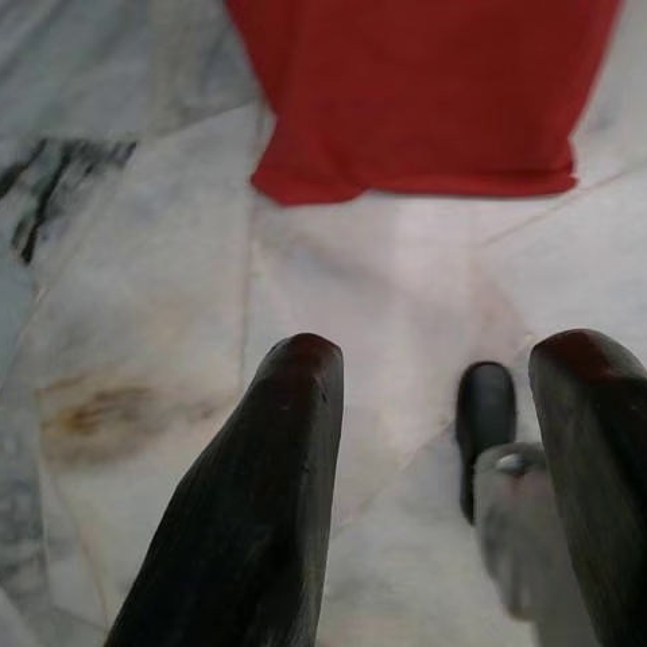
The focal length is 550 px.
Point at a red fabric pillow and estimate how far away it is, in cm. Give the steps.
Position in the image: (396, 95)
Edge pixels: (270, 102), (584, 102)
Size in pixels = 584 - 270 = 314 px
Real size ≈ 29.4 cm
Depth = focal length × real size / size in pixels = 550 × 29.4 / 314 = 51.5 cm
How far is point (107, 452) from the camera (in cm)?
66.1
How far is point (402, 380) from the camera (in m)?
0.64
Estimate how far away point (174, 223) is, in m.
0.65
